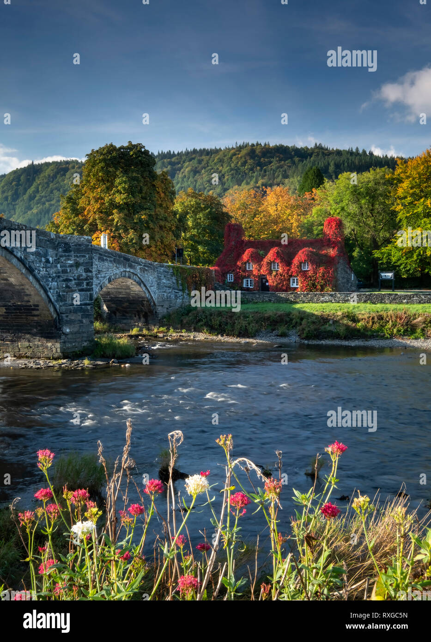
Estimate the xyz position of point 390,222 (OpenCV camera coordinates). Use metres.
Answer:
(16.08, -9.08, 45.28)

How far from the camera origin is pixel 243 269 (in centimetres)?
4228

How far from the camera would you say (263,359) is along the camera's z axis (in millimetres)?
22734

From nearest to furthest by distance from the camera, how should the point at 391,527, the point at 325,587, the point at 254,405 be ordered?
the point at 325,587, the point at 391,527, the point at 254,405

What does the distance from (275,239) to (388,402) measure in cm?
3655

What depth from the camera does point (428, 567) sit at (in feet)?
8.29

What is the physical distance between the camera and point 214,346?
27156mm

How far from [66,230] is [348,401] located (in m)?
28.3

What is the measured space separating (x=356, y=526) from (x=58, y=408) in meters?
10.4

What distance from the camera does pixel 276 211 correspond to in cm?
5428

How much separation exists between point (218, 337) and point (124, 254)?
753 cm

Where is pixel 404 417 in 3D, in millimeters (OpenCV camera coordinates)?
(5048, 2567, 13102)

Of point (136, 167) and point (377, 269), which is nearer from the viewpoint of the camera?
point (136, 167)

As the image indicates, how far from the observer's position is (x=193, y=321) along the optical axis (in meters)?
32.8

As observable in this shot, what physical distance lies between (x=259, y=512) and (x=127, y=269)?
71.2 feet

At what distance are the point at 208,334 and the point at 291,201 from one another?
3070 cm

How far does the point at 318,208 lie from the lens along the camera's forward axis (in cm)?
5038

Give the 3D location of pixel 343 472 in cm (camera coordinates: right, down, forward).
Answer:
(237, 281, 912)

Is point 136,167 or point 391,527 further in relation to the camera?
point 136,167

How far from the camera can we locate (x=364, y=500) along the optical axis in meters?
2.95

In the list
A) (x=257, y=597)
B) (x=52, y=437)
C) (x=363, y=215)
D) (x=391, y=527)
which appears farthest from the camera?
(x=363, y=215)

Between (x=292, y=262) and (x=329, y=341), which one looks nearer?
(x=329, y=341)

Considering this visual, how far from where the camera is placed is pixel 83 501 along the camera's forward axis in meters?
3.19
